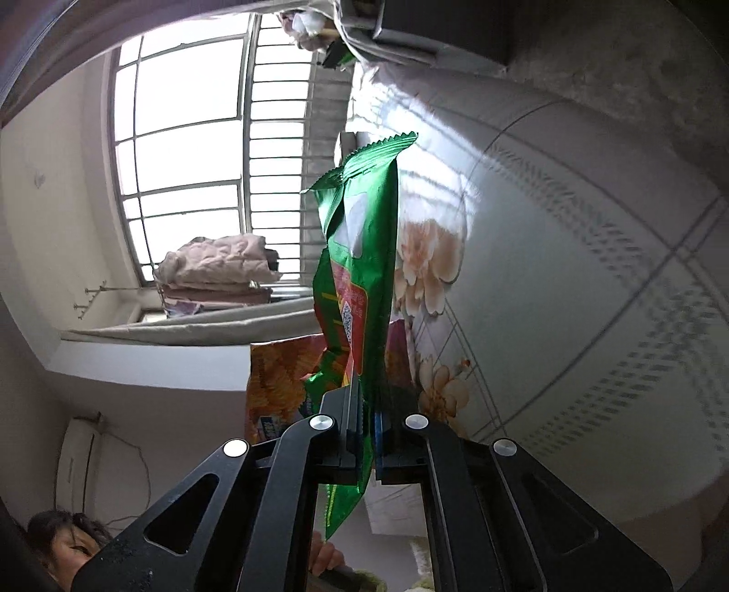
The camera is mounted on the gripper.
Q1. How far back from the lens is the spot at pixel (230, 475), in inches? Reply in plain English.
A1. The camera is separated from the spot at pixel (230, 475) by 2.1 inches.

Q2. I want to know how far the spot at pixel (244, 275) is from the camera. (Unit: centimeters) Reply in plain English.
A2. The camera sees the spot at pixel (244, 275) at a depth of 176.0 centimeters.

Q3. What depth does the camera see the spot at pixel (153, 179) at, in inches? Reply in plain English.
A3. The spot at pixel (153, 179) appears at a camera distance of 68.6 inches.

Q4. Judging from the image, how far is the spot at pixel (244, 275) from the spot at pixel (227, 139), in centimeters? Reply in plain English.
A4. The spot at pixel (244, 275) and the spot at pixel (227, 139) sit about 115.6 centimeters from each other.

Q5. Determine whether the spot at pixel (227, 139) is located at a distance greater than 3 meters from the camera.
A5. No

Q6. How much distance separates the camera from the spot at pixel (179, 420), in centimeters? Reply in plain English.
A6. The depth of the spot at pixel (179, 420) is 119.3 centimeters.

